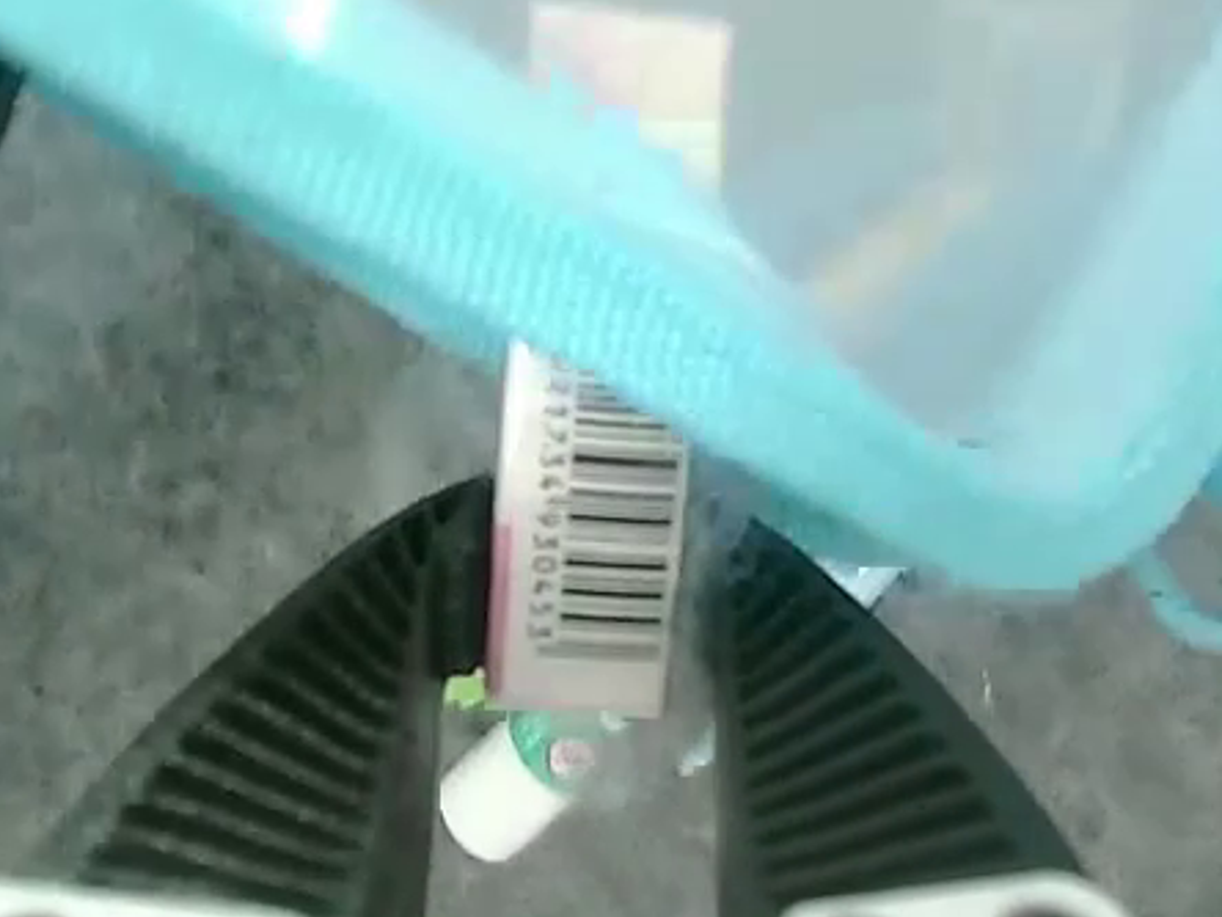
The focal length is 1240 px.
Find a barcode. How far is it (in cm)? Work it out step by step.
Location: (593, 475)
Endpoints: (502, 532), (681, 539)
Size in pixels = √((681 − 502)² + (539 − 532)²) = 179 px
True size ≈ 1.6 cm
Distance from the camera = focal length × true size / size in pixels = 1240 × 1.6 / 179 = 11.1 cm
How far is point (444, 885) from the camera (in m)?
0.251
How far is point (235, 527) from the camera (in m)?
0.222
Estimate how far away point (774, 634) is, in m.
0.106
